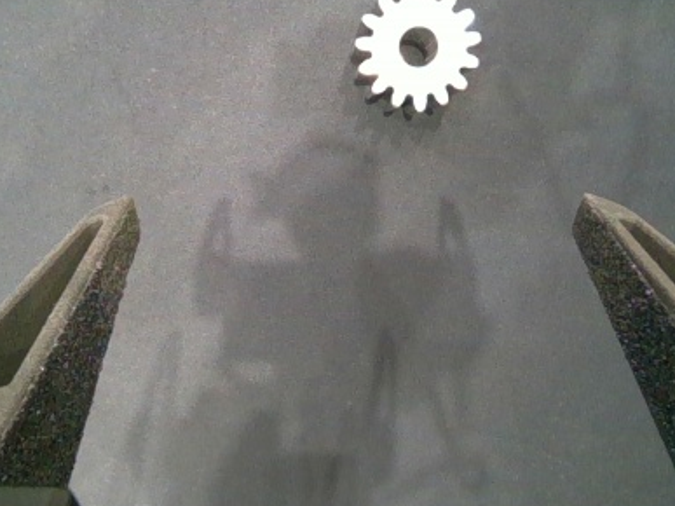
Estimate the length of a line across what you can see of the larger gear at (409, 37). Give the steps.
True size ≈ 4.5 cm
Edges: (379, 4), (455, 88)
Size in the image = √((455 - 379)² + (88 - 4)²) = 113 px
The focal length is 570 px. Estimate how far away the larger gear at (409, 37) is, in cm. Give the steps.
Depth = focal length × true size / size in the image = 570 × 4.5 / 113 = 22.7 cm
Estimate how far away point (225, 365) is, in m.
0.277
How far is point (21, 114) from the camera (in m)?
0.262
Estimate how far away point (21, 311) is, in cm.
9.1
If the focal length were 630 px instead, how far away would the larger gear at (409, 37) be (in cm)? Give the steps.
Depth = focal length × true size / size in the image = 630 × 4.5 / 113 = 25.1 cm
